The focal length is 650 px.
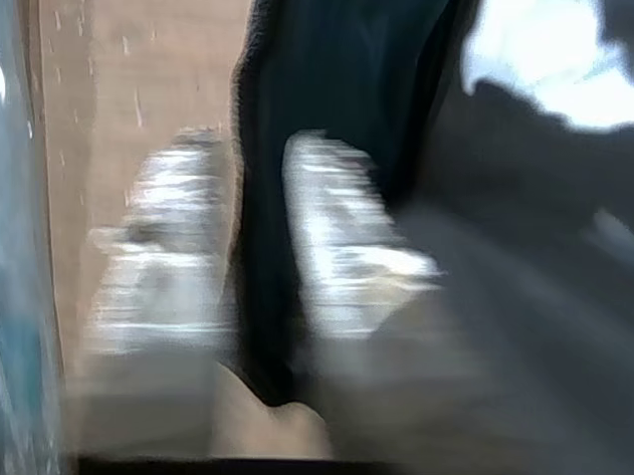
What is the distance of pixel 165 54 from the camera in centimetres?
32.6

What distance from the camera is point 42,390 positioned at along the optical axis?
16.63 inches

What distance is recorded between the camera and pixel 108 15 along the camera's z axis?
1.093 feet

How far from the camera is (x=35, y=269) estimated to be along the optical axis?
1.260 ft

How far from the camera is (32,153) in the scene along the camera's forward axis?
1.178 ft

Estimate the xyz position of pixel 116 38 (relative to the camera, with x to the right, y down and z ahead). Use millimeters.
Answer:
(-110, -109, 336)

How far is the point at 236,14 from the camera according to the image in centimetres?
30.2

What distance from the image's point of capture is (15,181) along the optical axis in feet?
1.182

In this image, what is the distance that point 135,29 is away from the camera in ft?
1.081

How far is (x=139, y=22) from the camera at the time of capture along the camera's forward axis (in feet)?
1.072
